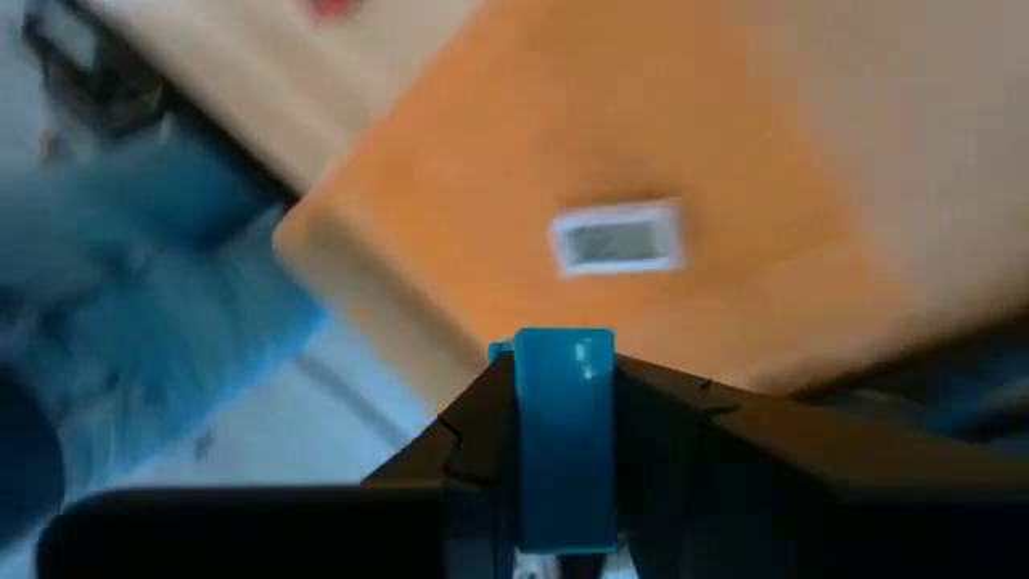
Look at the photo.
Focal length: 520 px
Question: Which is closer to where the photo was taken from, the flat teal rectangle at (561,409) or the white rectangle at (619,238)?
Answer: The flat teal rectangle.

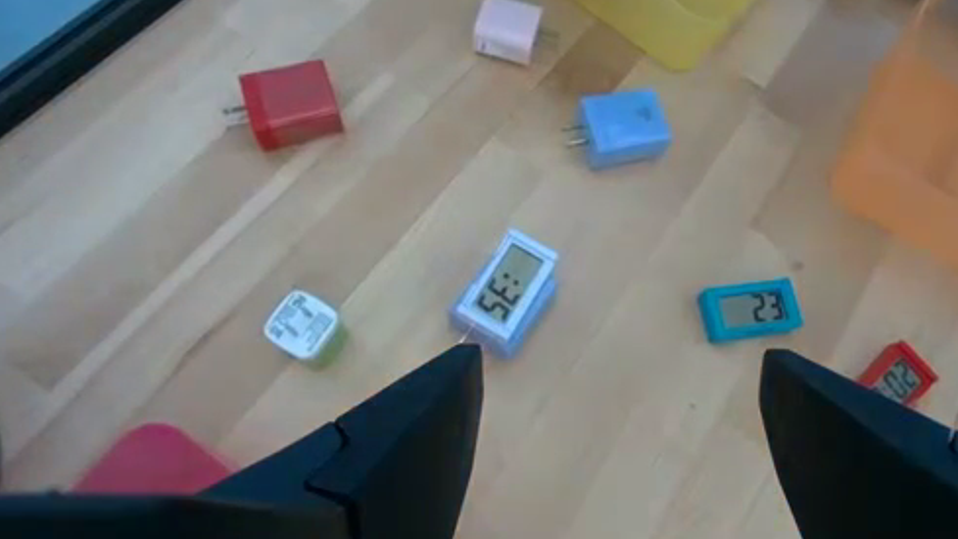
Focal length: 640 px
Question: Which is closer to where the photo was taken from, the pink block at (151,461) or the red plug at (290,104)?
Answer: The pink block.

